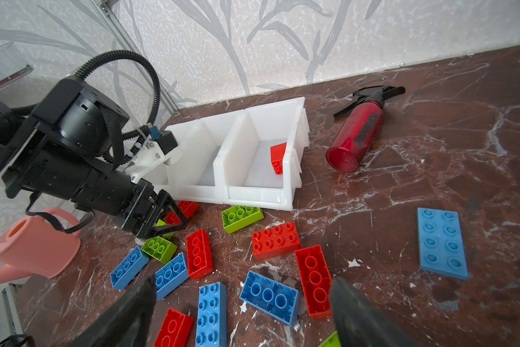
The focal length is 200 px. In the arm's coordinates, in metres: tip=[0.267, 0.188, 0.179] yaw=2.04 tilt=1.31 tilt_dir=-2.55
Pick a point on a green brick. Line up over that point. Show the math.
Green brick: pixel (240, 216)
Going straight down, the gripper lands at: (309, 344)
Gap right in the image ≈ -0.066 m
Gap up in the image ≈ 0.152 m
Image right, in the arm's axes = (cos(yaw), sin(yaw)) = (cos(2.04), sin(2.04)) = (-0.452, 0.892)
Image up, in the arm's axes = (-sin(yaw), cos(yaw)) = (-0.892, -0.452)
Move = gap right * image right + gap up * image up = -0.066 * (-0.452, 0.892) + 0.152 * (-0.892, -0.452) = (-0.106, -0.128) m
New position = tip + move = (0.267, 0.188) + (-0.106, -0.128) = (0.161, 0.060) m
Length of the move = sqrt((-0.106)^2 + (-0.128)^2) = 0.166 m
Lined up before the move (within 0.02 m)? 0.166 >= 0.02, so no
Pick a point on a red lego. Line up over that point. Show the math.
Red lego: pixel (277, 240)
Going straight down, the gripper lands at: (309, 344)
Gap right in the image ≈ -0.012 m
Gap up in the image ≈ 0.098 m
Image right, in the arm's axes = (cos(yaw), sin(yaw)) = (cos(2.04), sin(2.04)) = (-0.452, 0.892)
Image up, in the arm's axes = (-sin(yaw), cos(yaw)) = (-0.892, -0.452)
Move = gap right * image right + gap up * image up = -0.012 * (-0.452, 0.892) + 0.098 * (-0.892, -0.452) = (-0.082, -0.055) m
New position = tip + move = (0.267, 0.188) + (-0.082, -0.055) = (0.185, 0.133) m
Length of the move = sqrt((-0.082)^2 + (-0.055)^2) = 0.099 m
Lined up before the move (within 0.02 m)? 0.099 >= 0.02, so no
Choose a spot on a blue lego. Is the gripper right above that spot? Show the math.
Blue lego: pixel (442, 249)
Going straight down, the gripper lands at: (309, 344)
Gap right in the image ≈ 0.148 m
Gap up in the image ≈ 0.058 m
Image right, in the arm's axes = (cos(yaw), sin(yaw)) = (cos(2.04), sin(2.04)) = (-0.452, 0.892)
Image up, in the arm's axes = (-sin(yaw), cos(yaw)) = (-0.892, -0.452)
Move = gap right * image right + gap up * image up = 0.148 * (-0.452, 0.892) + 0.058 * (-0.892, -0.452) = (-0.119, 0.106) m
New position = tip + move = (0.267, 0.188) + (-0.119, 0.106) = (0.148, 0.294) m
Length of the move = sqrt((-0.119)^2 + 0.106^2) = 0.159 m
Lined up (within 0.02 m)? 0.159 >= 0.02, so no
